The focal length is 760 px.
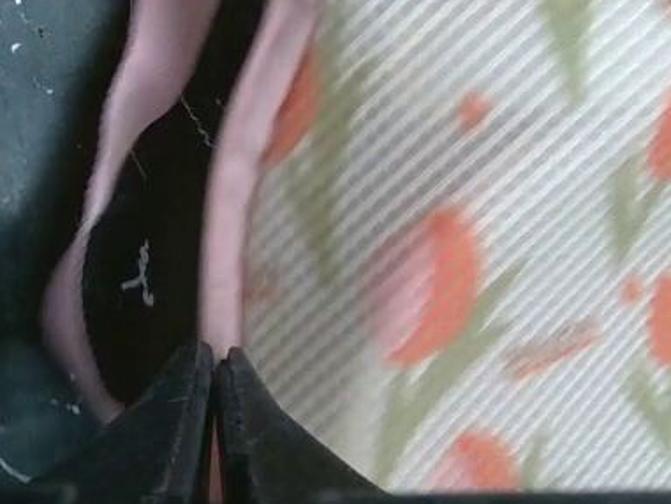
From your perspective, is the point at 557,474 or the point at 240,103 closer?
the point at 240,103

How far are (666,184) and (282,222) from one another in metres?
0.078

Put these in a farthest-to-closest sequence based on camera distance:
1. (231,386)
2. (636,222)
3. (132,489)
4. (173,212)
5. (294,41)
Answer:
(173,212)
(636,222)
(294,41)
(231,386)
(132,489)

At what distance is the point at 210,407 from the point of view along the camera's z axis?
0.379ft

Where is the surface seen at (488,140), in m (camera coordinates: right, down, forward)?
(0.027, -0.020, 0.144)

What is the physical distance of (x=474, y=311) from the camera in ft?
0.488

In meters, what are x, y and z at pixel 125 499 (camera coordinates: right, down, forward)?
(-0.021, 0.024, 0.072)

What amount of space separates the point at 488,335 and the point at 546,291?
15 millimetres

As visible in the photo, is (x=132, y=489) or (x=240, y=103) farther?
(x=240, y=103)

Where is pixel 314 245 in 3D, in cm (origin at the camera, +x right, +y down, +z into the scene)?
(-0.4, -0.1, 14.1)

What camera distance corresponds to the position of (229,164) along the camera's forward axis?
13.4cm

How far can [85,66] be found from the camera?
6.33 inches

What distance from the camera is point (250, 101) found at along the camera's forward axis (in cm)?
13.5

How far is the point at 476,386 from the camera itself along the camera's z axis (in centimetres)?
15.2

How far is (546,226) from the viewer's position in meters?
0.152

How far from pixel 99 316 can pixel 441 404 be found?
0.082 m

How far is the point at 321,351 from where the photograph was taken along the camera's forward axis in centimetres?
14.3

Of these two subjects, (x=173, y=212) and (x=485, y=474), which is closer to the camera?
(x=485, y=474)

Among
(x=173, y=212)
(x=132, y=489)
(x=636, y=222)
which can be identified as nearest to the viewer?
(x=132, y=489)

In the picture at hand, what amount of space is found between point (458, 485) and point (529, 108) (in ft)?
0.241

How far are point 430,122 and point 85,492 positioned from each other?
92mm

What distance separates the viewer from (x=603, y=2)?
0.490 feet

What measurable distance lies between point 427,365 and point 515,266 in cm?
2.5
